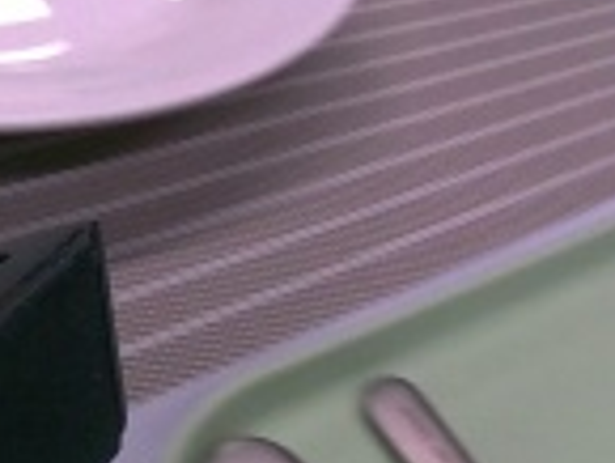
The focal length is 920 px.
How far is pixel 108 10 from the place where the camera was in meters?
0.262

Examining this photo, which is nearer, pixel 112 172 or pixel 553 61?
pixel 112 172

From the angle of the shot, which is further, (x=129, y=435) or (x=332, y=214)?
(x=332, y=214)

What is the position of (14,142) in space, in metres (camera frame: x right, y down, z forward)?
(-0.067, -0.021, 0.230)

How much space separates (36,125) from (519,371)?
0.112m

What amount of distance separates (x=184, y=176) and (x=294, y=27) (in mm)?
45

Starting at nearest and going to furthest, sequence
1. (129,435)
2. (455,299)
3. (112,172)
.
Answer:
(129,435)
(455,299)
(112,172)

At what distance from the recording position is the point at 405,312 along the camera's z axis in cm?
19.6

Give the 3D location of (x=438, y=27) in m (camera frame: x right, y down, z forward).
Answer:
(0.044, -0.067, 0.302)

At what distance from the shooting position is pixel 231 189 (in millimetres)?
232

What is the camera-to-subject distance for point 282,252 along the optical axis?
0.221 meters

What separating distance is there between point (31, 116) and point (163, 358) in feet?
0.175

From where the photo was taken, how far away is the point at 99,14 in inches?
10.24

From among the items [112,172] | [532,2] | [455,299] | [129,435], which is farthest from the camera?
[532,2]

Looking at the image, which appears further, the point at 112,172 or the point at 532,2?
the point at 532,2

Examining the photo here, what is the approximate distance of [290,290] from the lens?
0.213m

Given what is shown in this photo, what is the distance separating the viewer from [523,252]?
0.771 ft

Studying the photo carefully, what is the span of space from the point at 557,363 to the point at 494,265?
0.033m

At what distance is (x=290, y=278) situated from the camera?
0.215m

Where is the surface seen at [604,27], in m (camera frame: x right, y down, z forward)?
(0.109, -0.075, 0.326)

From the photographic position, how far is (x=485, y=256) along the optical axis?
9.12 inches

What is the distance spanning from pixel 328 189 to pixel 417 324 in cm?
5.4

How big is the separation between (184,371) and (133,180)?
5.6cm
